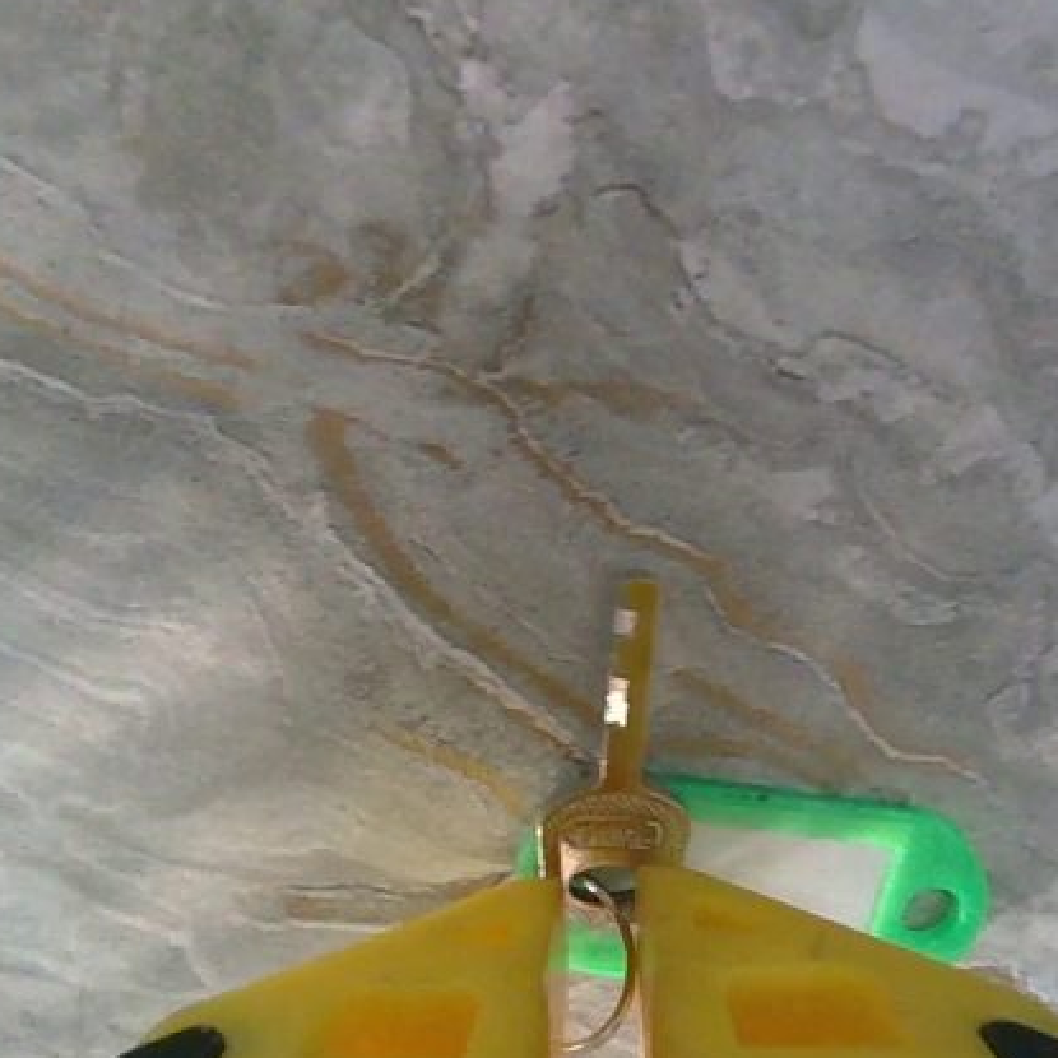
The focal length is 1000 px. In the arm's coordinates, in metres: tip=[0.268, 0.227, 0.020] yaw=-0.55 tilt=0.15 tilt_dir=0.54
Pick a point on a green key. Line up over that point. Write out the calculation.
Green key: pixel (618, 824)
Spot straight below the gripper: (599, 889)
Gap right in the picture ≈ 0.003 m
Gap up in the picture ≈ 0.007 m
Picture right, in the arm's axes = (cos(yaw), sin(yaw)) = (cos(-0.55), sin(-0.55)) = (0.853, -0.523)
Picture up, in the arm's axes = (-sin(yaw), cos(yaw)) = (0.523, 0.853)
Move = gap right * picture right + gap up * picture up = 0.003 * (0.853, -0.523) + 0.007 * (0.523, 0.853) = (0.006, 0.004) m
Goal = tip + move = (0.268, 0.227) + (0.006, 0.004) = (0.274, 0.231) m
Length of the move = sqrt(0.006^2 + 0.004^2) = 0.007 m
Already lined up (within 0.02 m)? 0.007 < 0.02, so yes
